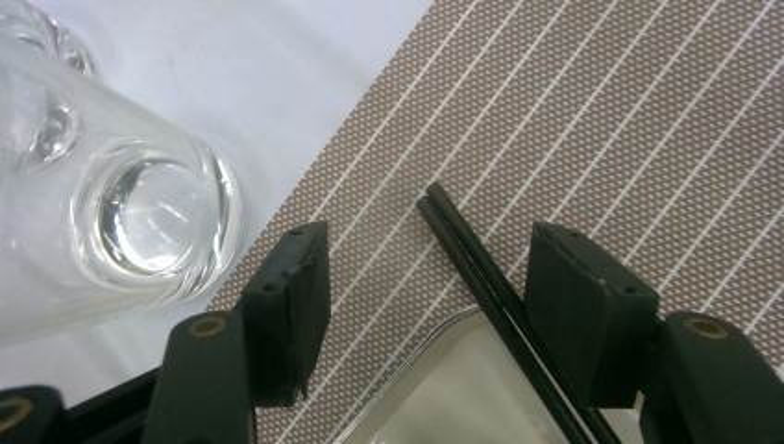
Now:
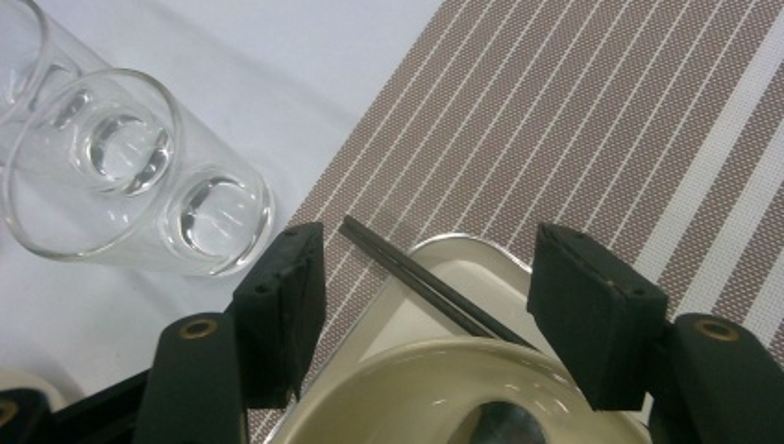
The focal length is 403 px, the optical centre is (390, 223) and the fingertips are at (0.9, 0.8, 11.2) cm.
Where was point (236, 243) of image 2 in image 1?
[188, 253]
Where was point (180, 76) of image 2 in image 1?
out of view
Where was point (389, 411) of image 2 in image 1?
out of view
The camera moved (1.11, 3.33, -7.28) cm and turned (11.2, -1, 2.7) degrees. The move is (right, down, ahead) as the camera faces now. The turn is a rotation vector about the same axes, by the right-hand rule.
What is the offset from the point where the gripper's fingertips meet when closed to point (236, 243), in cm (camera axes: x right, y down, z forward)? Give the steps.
Match in image 1: (188, 253)
Lens distortion: small
Without the rotation = (188, 253) rotated by (-11.2, 1, -2.7) degrees = (193, 344)
Parallax in y = 344 − 243 = 101 px
Pixels from centre = 344 − 223 = 121 px
Depth = (focal length × move down − pixels from centre × move ahead) ÷ parallax = (403 × 3.33 − 121 × (-7.28)) ÷ 101 = (1341.99 − (-880.88)) ÷ 101 = 2222.87 ÷ 101 = 22.0 cm
Right of the camera = (x − centre x) × depth ÷ focal length = (236 − 390) × 22.0 ÷ 403 = -8.4 cm
Down from the camera = (y − centre y) × depth ÷ focal length = (243 − 223) × 22.0 ÷ 403 = 1.1 cm
Offset = (right, down, depth) − fingertips = (-8.4, 1.1, 22.0) − (0.9, 0.8, 11.2) = (-9.3, 0.3, 10.8) cm
Between the fingers? no
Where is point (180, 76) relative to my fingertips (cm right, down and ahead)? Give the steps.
Match in image 1: out of view, so can't triangulate
Depth by eye ≈ 25.2 cm
Right of the camera ≈ -13.3 cm
Down from the camera ≈ -9.3 cm
Offset = (right, down, depth) − fingertips = (-13.3, -9.3, 25.2) − (0.9, 0.8, 11.2) = (-14.2, -10.1, 14.0) cm
Between the fingers? no
